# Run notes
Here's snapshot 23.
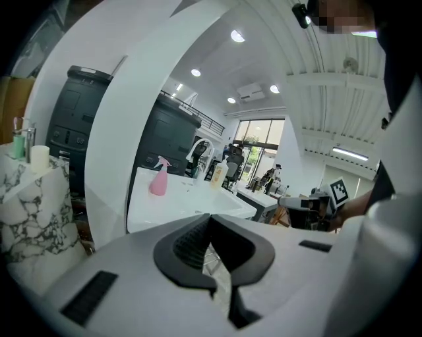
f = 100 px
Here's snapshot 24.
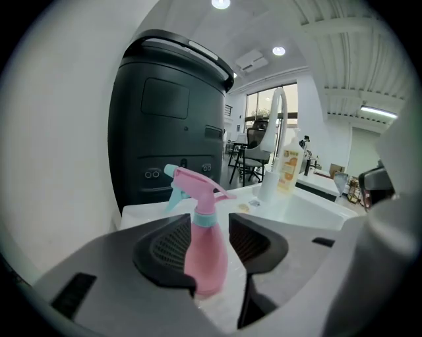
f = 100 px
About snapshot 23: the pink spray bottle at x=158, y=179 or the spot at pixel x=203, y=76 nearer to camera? pink spray bottle at x=158, y=179
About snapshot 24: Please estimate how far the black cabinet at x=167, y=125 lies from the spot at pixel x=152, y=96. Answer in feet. 0.3
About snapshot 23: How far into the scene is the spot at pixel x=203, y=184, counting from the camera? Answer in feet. 2.7
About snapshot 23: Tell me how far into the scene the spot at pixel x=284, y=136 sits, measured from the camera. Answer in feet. 15.0
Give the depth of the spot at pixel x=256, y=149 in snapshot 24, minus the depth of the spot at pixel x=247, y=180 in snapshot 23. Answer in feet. -15.4
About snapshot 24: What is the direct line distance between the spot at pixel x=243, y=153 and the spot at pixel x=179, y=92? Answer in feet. 4.3
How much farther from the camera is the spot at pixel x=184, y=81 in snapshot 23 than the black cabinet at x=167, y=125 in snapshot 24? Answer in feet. 13.8
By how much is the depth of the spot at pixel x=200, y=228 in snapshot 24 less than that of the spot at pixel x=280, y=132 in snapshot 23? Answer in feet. 16.2
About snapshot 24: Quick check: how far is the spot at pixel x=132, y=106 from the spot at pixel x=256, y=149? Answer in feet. 4.7
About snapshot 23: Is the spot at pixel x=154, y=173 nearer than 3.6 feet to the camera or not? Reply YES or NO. YES
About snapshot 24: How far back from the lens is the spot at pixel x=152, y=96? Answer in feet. 0.8
